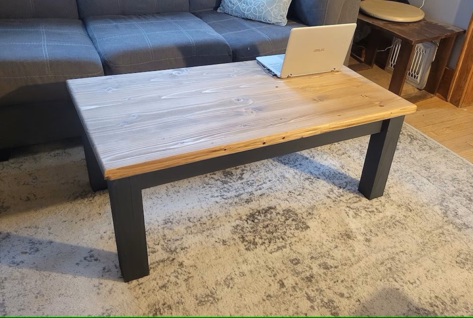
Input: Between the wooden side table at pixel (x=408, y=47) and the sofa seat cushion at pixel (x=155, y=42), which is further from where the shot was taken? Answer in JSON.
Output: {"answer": "wooden side table"}
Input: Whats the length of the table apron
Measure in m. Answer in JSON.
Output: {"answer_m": 0.83}
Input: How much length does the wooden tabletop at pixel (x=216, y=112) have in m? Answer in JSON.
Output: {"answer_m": 1.12}
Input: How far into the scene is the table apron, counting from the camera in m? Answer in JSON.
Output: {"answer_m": 2.02}
